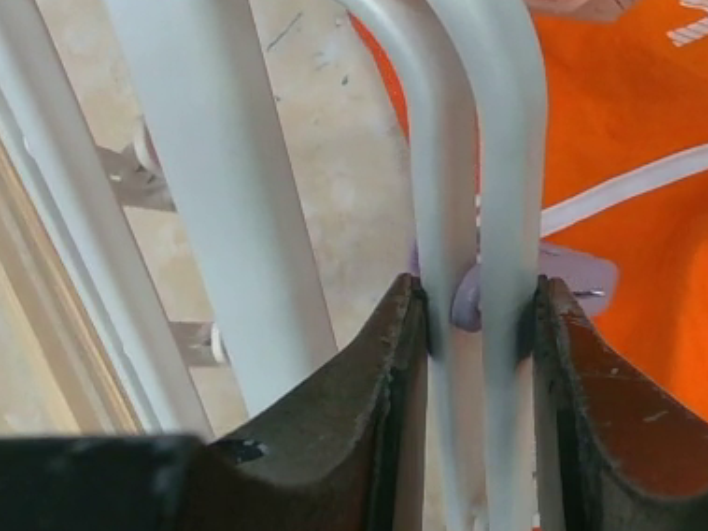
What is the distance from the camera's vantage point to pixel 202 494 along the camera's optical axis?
0.041 meters

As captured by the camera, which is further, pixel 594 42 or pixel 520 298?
pixel 594 42

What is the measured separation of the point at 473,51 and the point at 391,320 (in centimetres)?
4.3

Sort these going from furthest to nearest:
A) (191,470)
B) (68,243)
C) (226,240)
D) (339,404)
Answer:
(68,243), (226,240), (339,404), (191,470)

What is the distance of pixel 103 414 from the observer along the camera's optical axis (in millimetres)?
398

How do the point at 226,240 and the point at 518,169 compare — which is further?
the point at 226,240

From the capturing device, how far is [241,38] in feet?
0.440

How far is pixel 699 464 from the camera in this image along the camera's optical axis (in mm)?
68

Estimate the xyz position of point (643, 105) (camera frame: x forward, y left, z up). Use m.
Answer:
(0.277, -0.105, 0.058)

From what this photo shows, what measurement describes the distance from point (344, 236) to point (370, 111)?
0.055 metres

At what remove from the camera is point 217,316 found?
18.4cm

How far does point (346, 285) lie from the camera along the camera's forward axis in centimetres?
35.7

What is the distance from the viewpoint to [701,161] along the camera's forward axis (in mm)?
267

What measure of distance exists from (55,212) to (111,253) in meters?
0.016

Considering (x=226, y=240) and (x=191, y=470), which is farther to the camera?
(x=226, y=240)

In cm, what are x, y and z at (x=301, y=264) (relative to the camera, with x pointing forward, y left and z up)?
(17.2, 1.0, 0.0)

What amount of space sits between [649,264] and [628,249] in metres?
0.010

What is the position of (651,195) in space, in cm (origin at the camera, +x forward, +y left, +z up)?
(27.8, -10.7, 2.5)

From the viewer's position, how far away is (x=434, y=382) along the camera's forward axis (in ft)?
0.504

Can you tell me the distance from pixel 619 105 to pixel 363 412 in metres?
0.228

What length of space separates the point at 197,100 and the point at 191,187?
2.2cm

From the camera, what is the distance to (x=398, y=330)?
4.59 inches

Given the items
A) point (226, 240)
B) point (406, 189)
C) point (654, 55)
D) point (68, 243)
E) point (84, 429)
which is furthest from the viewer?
point (84, 429)
